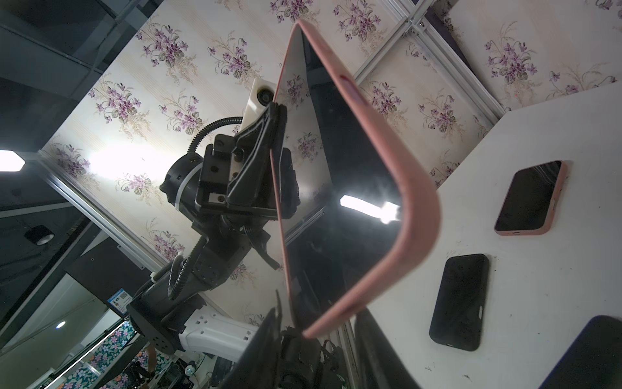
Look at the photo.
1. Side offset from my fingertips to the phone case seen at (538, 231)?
340 mm to the right or so.
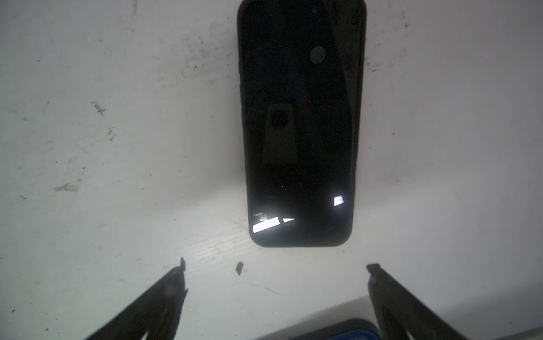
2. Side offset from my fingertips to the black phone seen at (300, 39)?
16 mm to the right or so.
